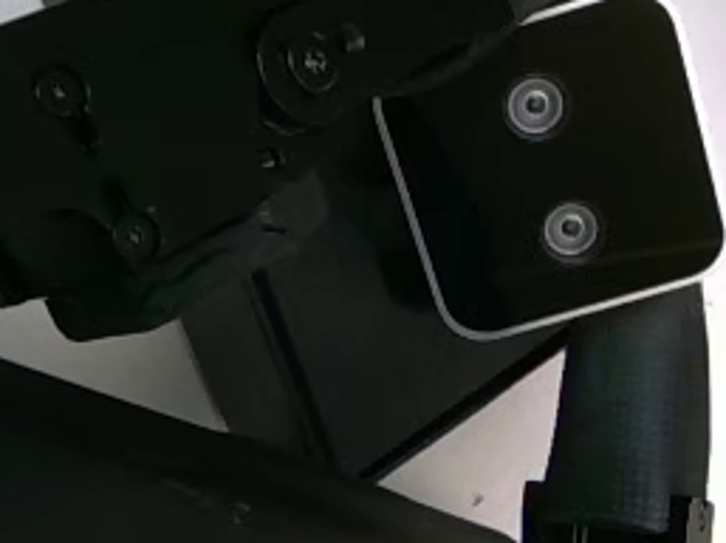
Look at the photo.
The depth of point x=241, y=422 is 191 mm.
Point x=235, y=422 and point x=707, y=111 sit about 137 mm from each other.
Along the camera's viewing axis, point x=405, y=374 is 175 mm out.
The z-distance from the camera to point x=399, y=247 is 170 mm.
In camera coordinates, point x=176, y=74 has a depth of 87 mm.
The distance separating point x=176, y=74 and point x=416, y=465 is roughly 156 mm.
